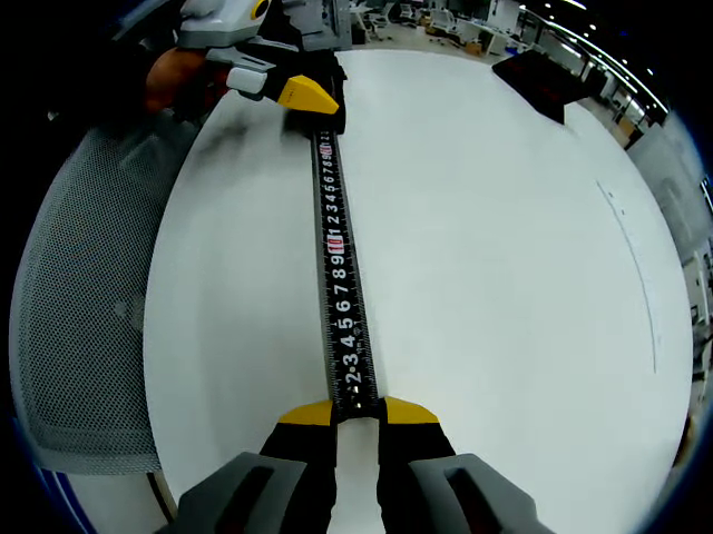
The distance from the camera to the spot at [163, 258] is 0.163 metres.
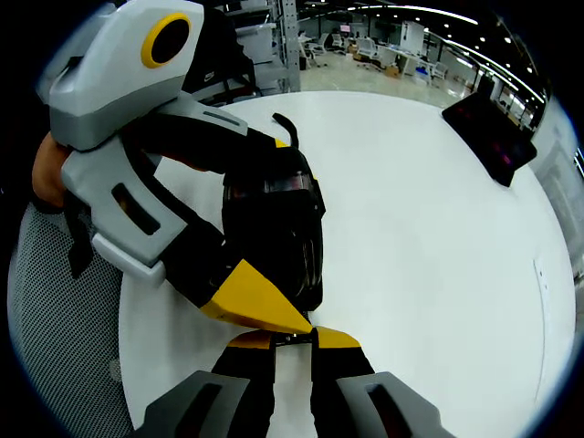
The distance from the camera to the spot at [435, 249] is 0.147 metres.
